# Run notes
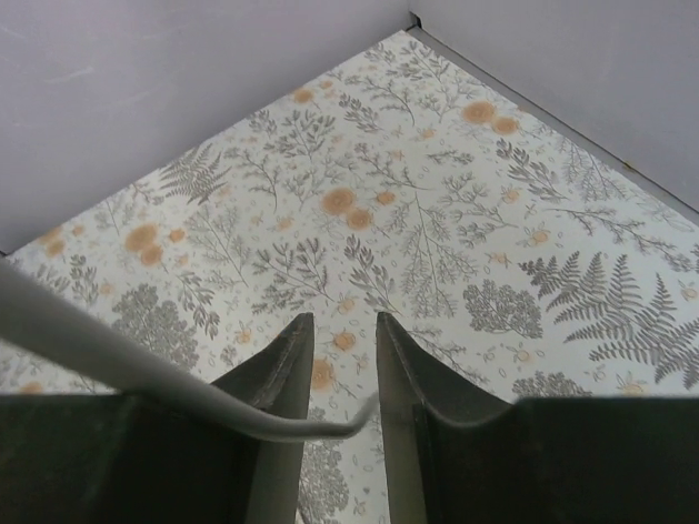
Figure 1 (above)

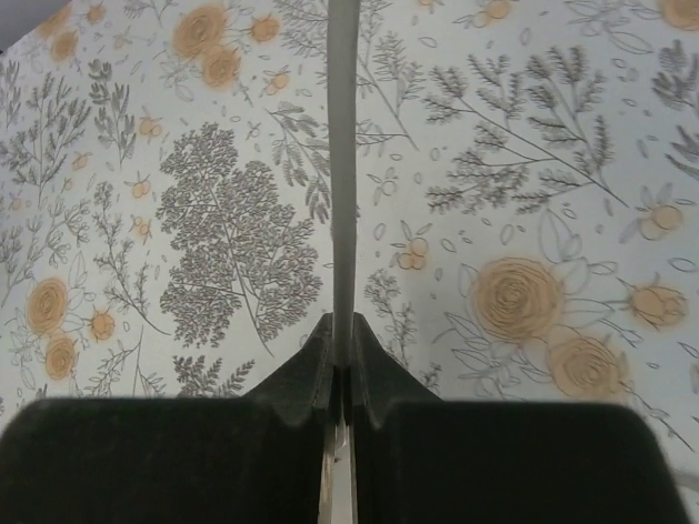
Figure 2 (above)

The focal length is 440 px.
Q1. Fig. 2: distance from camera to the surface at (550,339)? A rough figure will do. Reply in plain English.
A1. I'd say 0.19 m.

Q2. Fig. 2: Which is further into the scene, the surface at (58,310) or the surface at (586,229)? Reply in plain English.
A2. The surface at (58,310) is more distant.

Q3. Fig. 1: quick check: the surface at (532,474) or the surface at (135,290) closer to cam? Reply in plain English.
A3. That's the surface at (532,474).

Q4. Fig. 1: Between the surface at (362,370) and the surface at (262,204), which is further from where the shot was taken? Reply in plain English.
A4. the surface at (262,204)

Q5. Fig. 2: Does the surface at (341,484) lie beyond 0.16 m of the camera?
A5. no

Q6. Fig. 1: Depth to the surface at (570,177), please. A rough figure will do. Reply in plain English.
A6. The depth is 0.44 m.

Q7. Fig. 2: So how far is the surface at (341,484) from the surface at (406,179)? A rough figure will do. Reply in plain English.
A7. The distance is about 0.16 m.

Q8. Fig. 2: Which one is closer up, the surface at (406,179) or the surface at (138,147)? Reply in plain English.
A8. The surface at (406,179), I think.

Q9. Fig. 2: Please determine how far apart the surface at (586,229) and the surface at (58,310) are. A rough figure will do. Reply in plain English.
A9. approx 0.33 m

